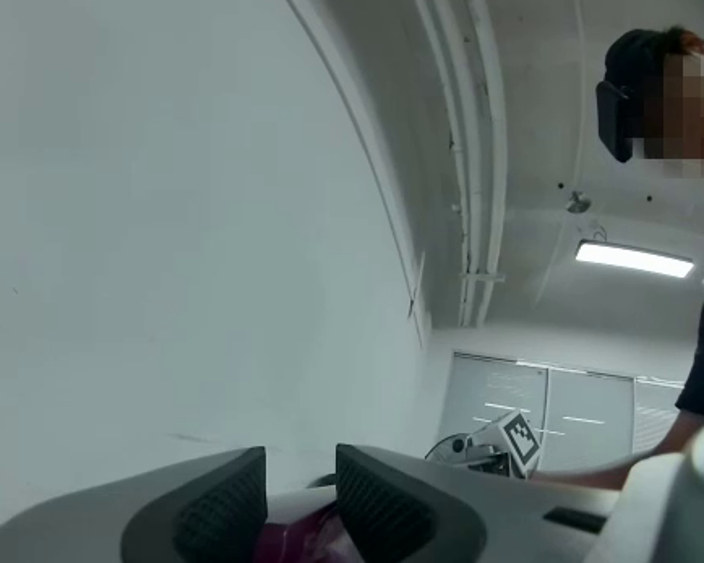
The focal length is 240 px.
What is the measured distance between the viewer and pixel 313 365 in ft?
2.187

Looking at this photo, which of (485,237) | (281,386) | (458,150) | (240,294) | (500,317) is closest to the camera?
(240,294)

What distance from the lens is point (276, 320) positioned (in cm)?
52.8

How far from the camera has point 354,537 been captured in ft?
0.209

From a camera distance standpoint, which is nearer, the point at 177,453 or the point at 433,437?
the point at 177,453

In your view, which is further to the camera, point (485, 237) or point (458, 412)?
point (458, 412)

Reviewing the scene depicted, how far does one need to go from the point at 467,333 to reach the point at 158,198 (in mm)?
3181

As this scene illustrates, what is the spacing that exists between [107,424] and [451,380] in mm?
3036

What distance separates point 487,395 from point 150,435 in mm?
3083

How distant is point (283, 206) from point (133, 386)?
1.552 feet

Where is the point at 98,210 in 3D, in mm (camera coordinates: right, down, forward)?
(-312, -111, 212)

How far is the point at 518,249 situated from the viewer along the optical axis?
9.225 ft

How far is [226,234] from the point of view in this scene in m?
0.408

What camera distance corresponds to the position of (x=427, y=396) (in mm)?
2514

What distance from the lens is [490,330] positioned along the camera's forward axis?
2.856 meters

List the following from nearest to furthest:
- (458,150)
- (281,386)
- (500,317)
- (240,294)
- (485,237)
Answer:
(240,294), (281,386), (458,150), (485,237), (500,317)

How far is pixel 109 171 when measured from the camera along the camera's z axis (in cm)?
22.3

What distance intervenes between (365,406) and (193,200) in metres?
1.084

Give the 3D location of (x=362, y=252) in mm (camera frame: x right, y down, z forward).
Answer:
(42, -115, 982)

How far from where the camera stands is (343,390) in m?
0.845

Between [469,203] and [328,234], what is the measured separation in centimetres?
142.1

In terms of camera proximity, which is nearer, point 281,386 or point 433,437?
point 281,386

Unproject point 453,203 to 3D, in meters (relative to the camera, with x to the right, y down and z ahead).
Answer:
(1.050, -0.814, 2.540)
